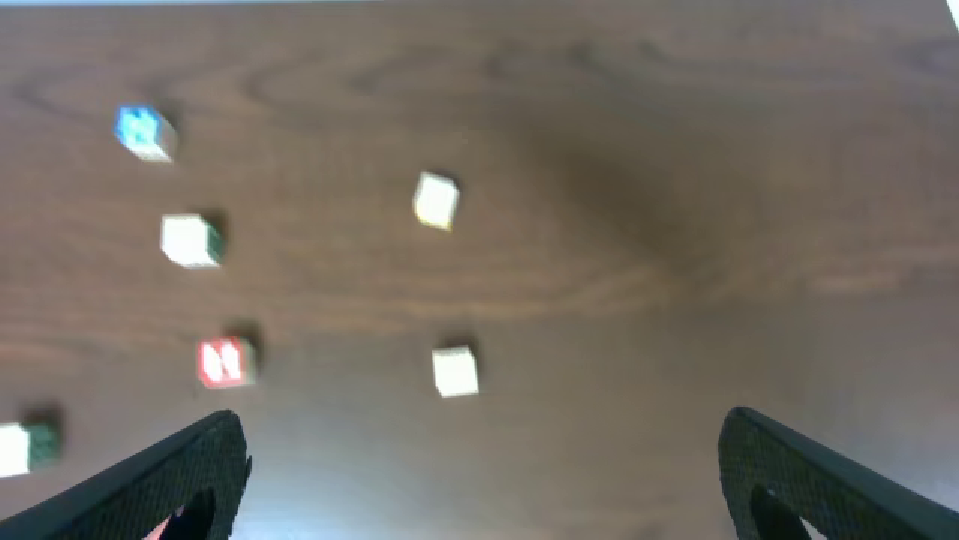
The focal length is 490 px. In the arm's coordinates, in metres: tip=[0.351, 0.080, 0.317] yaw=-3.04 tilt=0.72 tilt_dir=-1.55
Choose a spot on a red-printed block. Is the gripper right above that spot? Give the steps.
Red-printed block: at (228, 354)
Spot straight below the gripper: (447, 418)
Error right in the picture ≈ -0.173 m
Error up in the picture ≈ 0.047 m
Picture right, in the arm's axes = (cos(yaw), sin(yaw)) = (cos(-3.04), sin(-3.04)) = (-0.995, -0.101)
Picture up, in the arm's axes = (-sin(yaw), cos(yaw)) = (0.101, -0.995)
Move = error right × picture right + error up × picture up = -0.173 × (-0.995, -0.101) + 0.047 × (0.101, -0.995) = (0.177, -0.029) m
New position = tip + move = (0.351, 0.080) + (0.177, -0.029) = (0.528, 0.051) m
Distance to move = √(0.177² + (-0.029)²) = 0.179 m
Lined up (within 0.02 m)? 0.179 ≥ 0.02, so no
